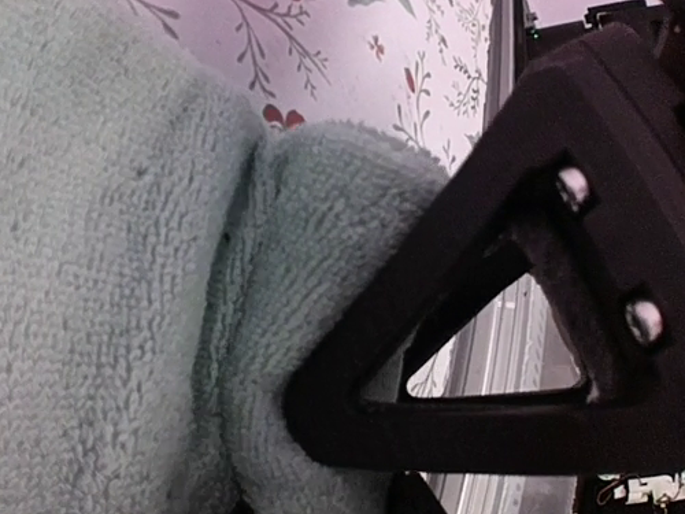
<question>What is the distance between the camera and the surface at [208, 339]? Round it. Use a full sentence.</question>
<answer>Seen from the camera, the surface at [208, 339] lies at a depth of 0.08 meters.</answer>
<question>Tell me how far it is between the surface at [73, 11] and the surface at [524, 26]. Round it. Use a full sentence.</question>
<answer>Measured in 3D, the distance from the surface at [73, 11] to the surface at [524, 26] is 0.44 meters.</answer>
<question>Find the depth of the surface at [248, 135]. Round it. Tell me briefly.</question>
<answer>The depth of the surface at [248, 135] is 0.09 meters.</answer>
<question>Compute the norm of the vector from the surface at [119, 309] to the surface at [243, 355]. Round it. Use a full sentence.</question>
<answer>The direct distance between the surface at [119, 309] and the surface at [243, 355] works out to 0.02 meters.</answer>
